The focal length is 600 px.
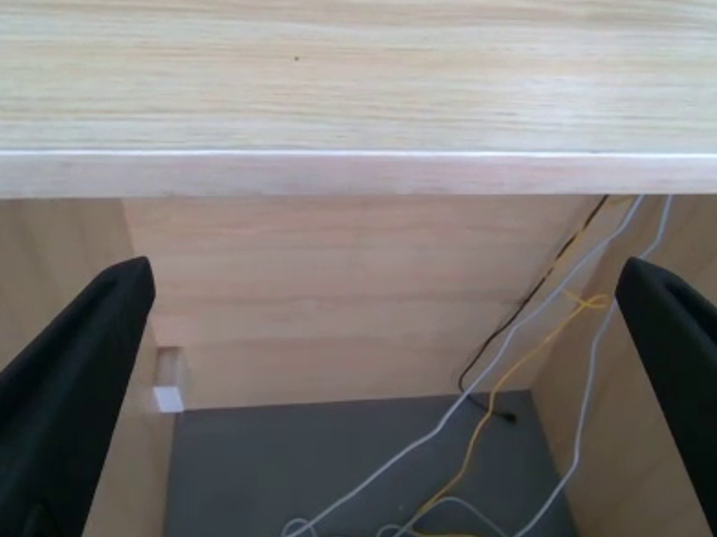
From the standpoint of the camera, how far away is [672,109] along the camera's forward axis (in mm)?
236

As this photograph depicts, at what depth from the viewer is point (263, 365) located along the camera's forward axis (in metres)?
1.081

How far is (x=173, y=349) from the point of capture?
1.008m

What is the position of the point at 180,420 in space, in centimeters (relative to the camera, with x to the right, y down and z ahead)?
(-34.1, 29.4, 114.2)

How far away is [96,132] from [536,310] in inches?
38.01

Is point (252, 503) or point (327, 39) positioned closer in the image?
point (327, 39)

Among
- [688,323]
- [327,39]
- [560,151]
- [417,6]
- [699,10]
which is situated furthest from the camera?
[699,10]

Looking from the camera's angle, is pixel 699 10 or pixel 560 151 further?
pixel 699 10

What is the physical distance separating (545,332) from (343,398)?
40.6 cm

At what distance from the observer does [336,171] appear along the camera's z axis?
182mm

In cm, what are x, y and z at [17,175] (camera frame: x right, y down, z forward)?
(-9.8, -2.7, 17.3)

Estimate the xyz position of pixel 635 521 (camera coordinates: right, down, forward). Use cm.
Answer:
(43.5, 39.9, 93.5)

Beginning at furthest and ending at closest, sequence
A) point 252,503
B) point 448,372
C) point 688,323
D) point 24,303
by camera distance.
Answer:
point 448,372 → point 252,503 → point 24,303 → point 688,323

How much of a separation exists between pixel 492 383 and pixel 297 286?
0.494m

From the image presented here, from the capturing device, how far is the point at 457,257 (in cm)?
95.5

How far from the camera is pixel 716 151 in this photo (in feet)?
0.672

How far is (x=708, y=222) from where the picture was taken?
785mm

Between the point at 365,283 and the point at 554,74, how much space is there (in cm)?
73.0

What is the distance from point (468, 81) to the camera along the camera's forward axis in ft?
0.764

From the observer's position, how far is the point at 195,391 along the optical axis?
1108 millimetres

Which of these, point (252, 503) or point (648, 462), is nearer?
point (648, 462)

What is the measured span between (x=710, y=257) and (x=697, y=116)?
0.639 meters

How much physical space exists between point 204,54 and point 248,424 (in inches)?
39.76
